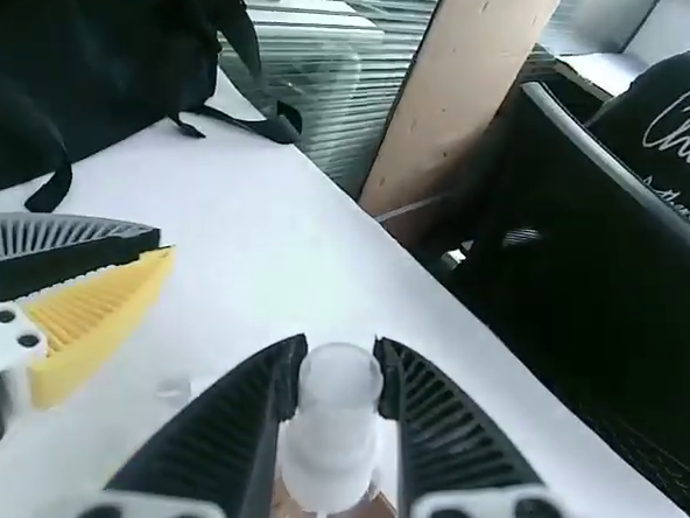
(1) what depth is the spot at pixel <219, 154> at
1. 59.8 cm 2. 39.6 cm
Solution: 1.
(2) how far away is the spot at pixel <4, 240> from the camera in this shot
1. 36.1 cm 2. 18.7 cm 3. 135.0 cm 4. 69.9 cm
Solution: 2.
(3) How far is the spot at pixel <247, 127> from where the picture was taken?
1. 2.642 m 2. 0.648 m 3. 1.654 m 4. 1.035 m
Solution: 2.
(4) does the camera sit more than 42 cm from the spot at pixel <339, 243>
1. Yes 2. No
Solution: 1.
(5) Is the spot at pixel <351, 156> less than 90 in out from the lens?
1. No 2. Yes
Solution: 2.
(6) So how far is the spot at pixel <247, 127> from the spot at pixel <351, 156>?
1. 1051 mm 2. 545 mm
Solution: 2.
